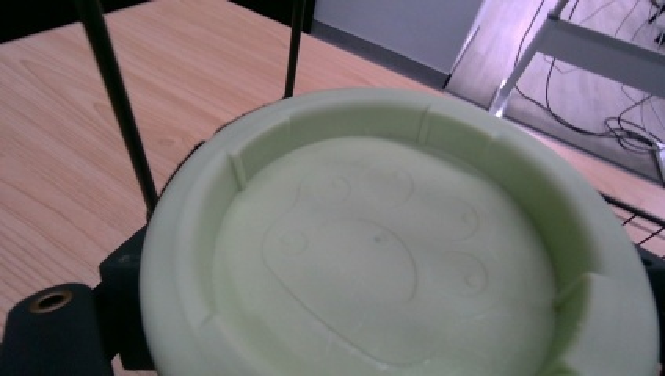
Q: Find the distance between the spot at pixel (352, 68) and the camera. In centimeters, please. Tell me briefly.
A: About 31.9 centimetres.
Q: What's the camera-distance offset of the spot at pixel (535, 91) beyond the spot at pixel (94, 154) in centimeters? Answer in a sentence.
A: The spot at pixel (535, 91) is 148.5 centimetres farther back.
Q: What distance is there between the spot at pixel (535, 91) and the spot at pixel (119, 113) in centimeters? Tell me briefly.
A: Just about 198.0 centimetres.
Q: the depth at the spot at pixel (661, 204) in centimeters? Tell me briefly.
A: 26.2 centimetres.
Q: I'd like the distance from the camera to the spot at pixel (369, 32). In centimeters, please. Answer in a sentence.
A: It's roughly 159.7 centimetres from the lens.
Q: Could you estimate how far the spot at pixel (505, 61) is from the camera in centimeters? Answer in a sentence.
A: It's 187.1 centimetres away.
